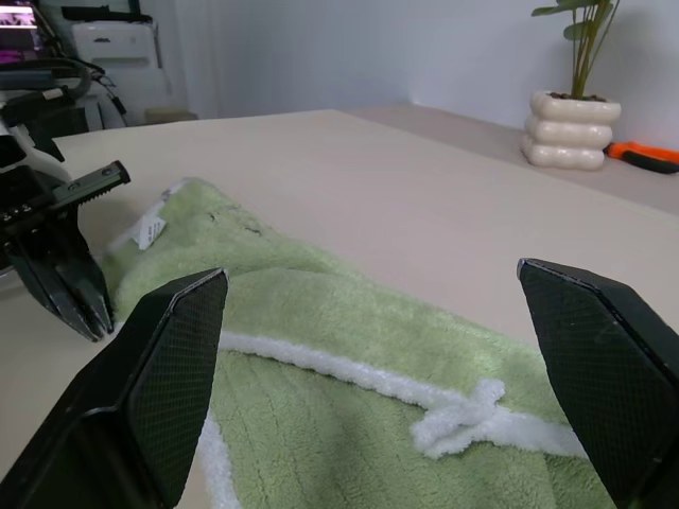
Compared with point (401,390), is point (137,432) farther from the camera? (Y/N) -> N
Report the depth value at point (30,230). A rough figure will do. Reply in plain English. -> Point (30,230) sits 22 centimetres from the camera.
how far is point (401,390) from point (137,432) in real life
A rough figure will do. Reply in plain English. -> A straight line from point (137,432) to point (401,390) would be 13 centimetres long.
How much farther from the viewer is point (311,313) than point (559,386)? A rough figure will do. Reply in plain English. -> Depth-wise, point (311,313) exceeds point (559,386) by 12 centimetres.
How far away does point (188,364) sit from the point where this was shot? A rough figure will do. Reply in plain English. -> In camera coordinates, point (188,364) has a depth of 8 centimetres.
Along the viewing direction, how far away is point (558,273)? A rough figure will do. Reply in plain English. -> The camera sees point (558,273) at a depth of 9 centimetres.
